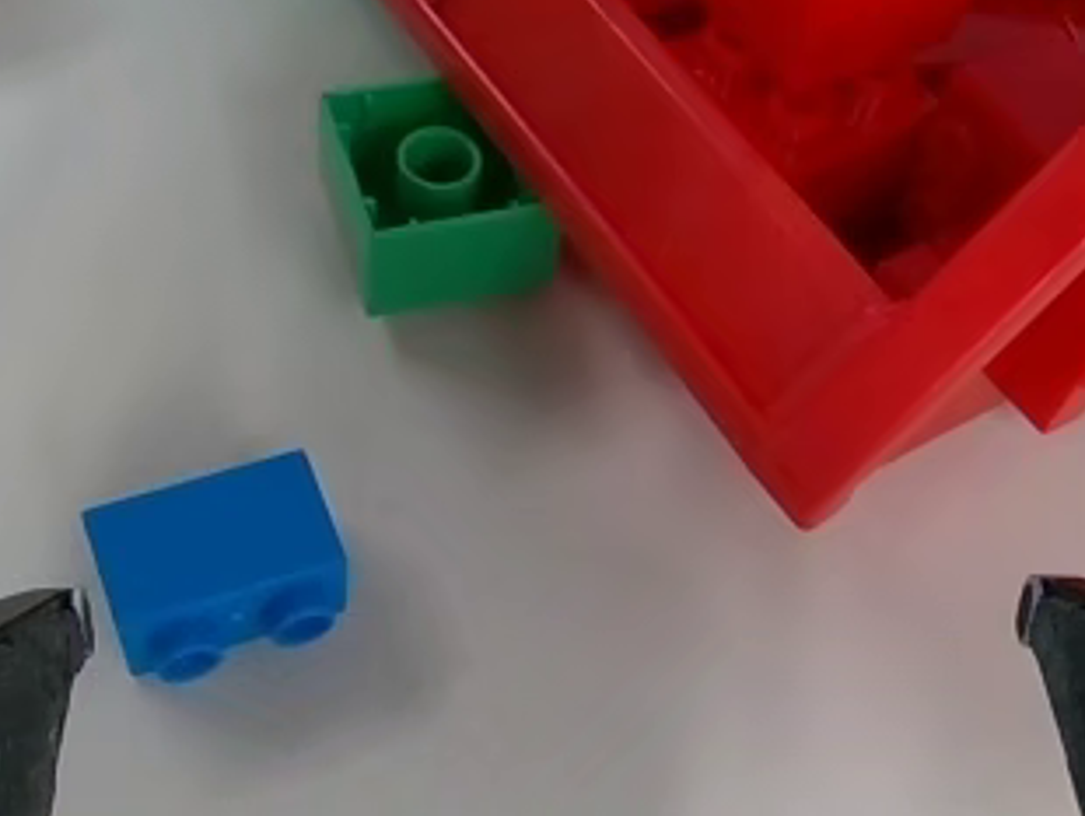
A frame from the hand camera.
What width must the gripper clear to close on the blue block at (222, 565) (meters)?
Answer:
Roughly 0.030 meters.
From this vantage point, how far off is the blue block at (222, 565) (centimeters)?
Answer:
That's 17.6 centimeters.
